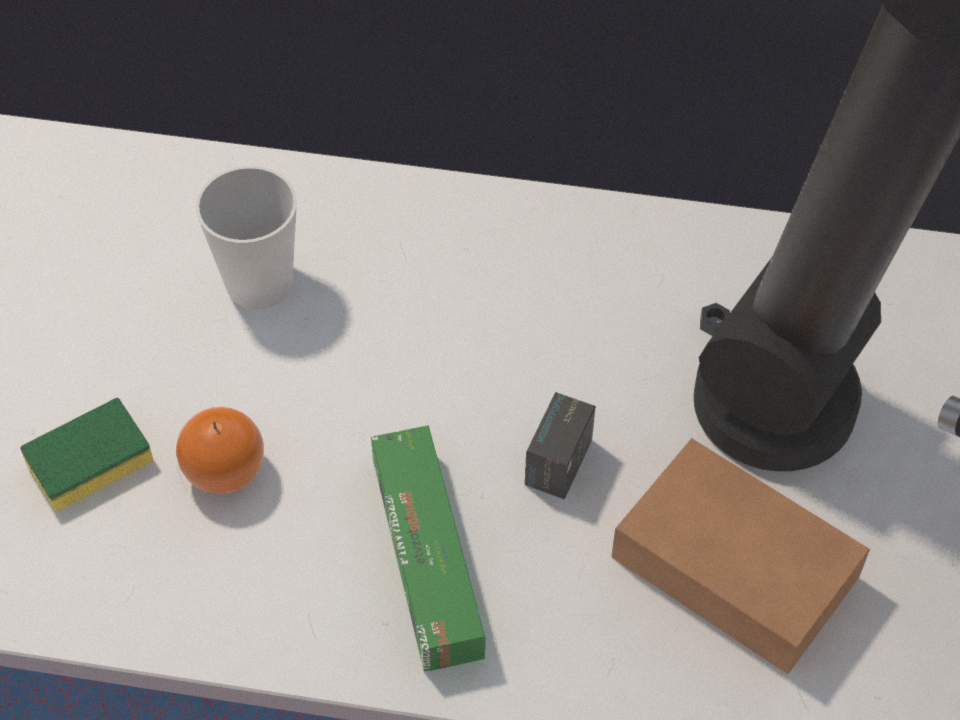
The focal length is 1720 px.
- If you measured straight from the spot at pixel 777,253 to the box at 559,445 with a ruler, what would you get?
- My estimate is 25 centimetres.
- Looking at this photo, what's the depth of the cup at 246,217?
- The depth is 158 centimetres.
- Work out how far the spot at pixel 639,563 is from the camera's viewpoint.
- 141 centimetres.
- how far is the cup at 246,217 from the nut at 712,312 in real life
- 44 centimetres or so.
